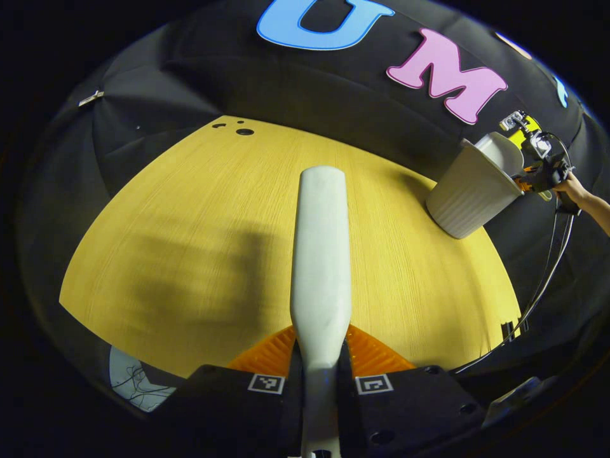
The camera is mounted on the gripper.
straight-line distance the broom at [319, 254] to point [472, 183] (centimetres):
47.9
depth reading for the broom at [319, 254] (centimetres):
11.2
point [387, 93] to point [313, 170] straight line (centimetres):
56.5
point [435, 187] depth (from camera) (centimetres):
48.6
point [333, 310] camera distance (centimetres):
9.7
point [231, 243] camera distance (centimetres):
27.4
